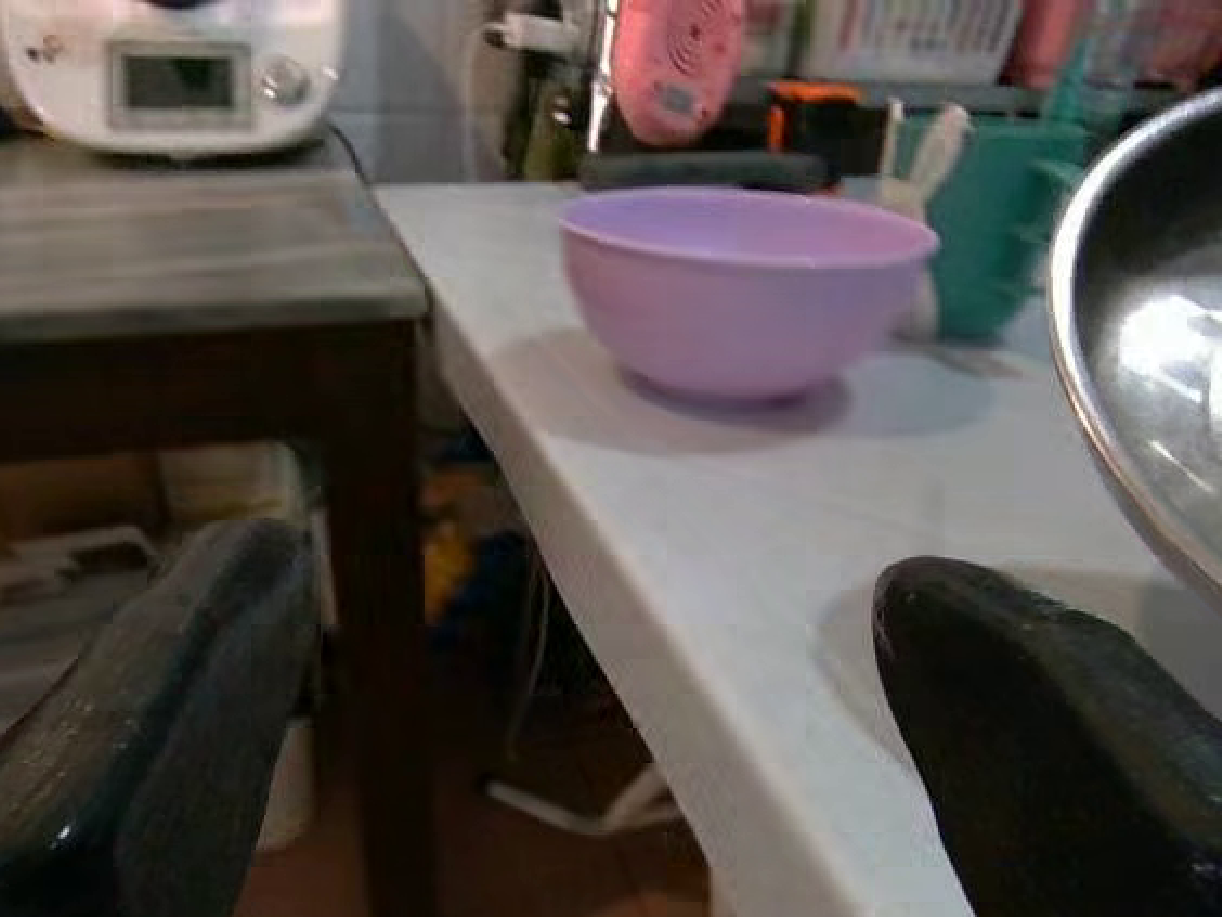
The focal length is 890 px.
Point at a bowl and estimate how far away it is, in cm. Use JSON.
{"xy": [729, 293], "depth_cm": 29.1}
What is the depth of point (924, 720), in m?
0.091
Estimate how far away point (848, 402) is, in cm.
33.6
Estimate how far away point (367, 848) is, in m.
0.745
